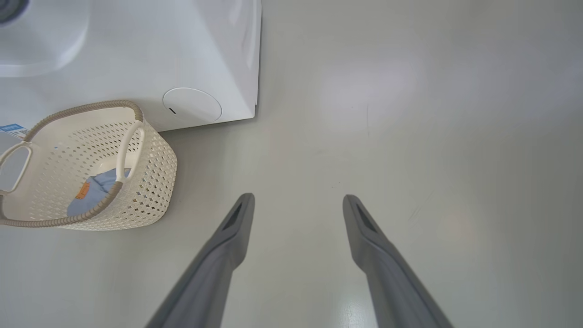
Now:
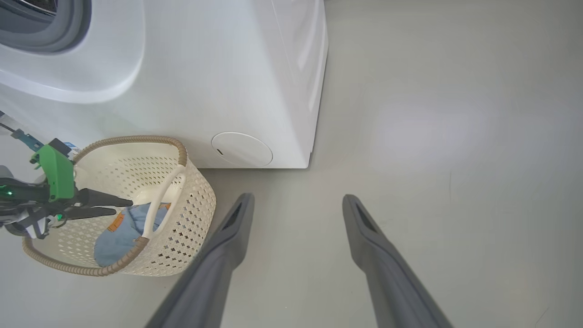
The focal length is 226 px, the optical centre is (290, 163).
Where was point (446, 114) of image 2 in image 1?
[365, 62]
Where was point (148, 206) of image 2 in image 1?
[112, 171]
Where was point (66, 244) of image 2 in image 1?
[37, 212]
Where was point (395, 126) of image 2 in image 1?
[325, 75]
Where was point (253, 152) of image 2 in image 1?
[203, 107]
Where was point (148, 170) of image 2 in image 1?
[104, 140]
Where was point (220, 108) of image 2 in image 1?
[166, 65]
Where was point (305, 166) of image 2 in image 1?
[252, 116]
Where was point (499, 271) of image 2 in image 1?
[401, 171]
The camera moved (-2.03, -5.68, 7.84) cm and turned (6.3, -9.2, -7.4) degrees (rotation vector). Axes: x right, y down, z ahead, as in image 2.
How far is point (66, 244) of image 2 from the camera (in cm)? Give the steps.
Same point in image 1: (37, 212)
Lens distortion: too large to triangulate
Depth by eye ≈ 38.4 cm
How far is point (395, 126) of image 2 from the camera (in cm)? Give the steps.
Same point in image 1: (325, 75)
Lens distortion: small
Without the rotation = (325, 75) rotated by (-6.3, 9.2, 7.4) degrees = (371, 107)
Shift in x = 371 - 395 = -24 px
Pixels from centre = 371 - 290 = 81 px
Depth = (focal length × move right - pixels from centre × move ahead) / shift = (226 × (-2.03) - 81 × 7.84) / (-24) = (-458.78 - 635.04) / (-24) = -1093.82 / (-24) = 45.6 cm
